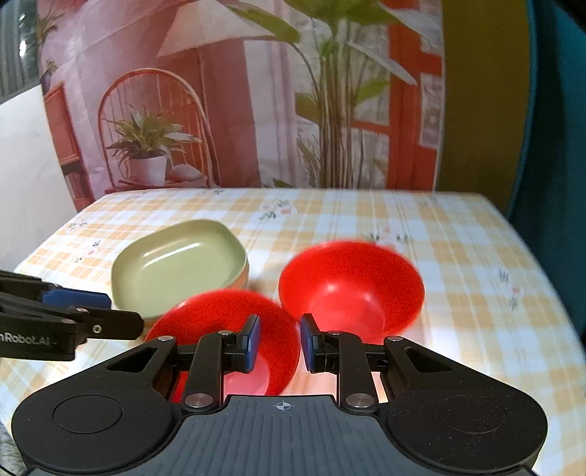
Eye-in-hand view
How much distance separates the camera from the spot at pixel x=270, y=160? Its depth is about 0.605 m.
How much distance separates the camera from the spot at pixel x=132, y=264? Its depth is about 0.313 m.
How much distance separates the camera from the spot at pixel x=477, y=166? Its depth is about 0.479 m.
